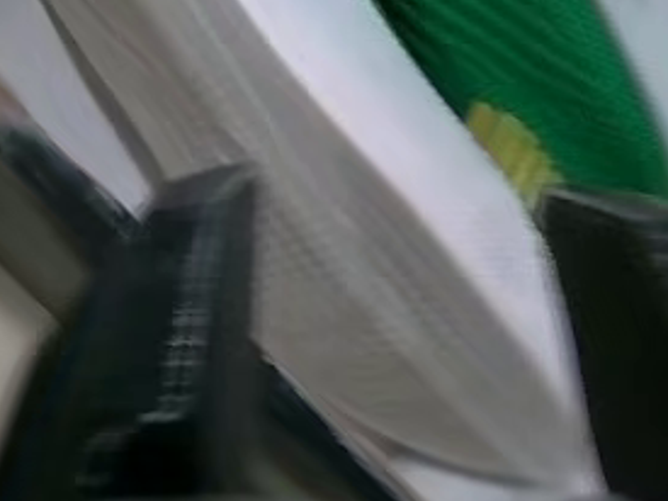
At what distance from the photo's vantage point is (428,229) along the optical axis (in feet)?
0.43

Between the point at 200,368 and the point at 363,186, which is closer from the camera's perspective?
the point at 200,368

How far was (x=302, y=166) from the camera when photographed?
0.13 metres

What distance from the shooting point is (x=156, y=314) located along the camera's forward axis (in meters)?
0.07

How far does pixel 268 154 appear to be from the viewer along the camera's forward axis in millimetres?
135

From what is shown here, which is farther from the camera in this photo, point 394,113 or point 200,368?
point 394,113

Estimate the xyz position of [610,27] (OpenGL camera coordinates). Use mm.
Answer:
(45, 36, -154)

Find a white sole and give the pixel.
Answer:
[273, 186]

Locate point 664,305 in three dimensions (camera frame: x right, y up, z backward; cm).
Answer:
(2.6, -0.4, -7.6)

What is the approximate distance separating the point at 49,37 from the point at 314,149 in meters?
0.07

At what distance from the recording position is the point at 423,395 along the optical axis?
0.15 metres

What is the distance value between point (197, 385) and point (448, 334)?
7.6 centimetres

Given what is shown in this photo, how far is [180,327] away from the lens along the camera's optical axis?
7.1cm

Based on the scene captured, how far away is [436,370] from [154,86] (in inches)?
2.29

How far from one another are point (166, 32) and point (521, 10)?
0.06m

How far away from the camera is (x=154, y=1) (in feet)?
0.41

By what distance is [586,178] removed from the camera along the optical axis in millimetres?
158
